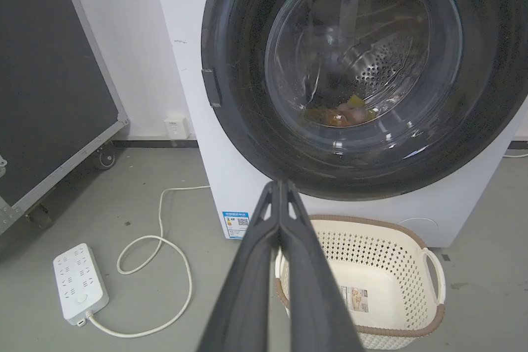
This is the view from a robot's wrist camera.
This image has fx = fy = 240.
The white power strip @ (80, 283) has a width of 11 cm.
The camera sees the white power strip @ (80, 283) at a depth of 62 cm.
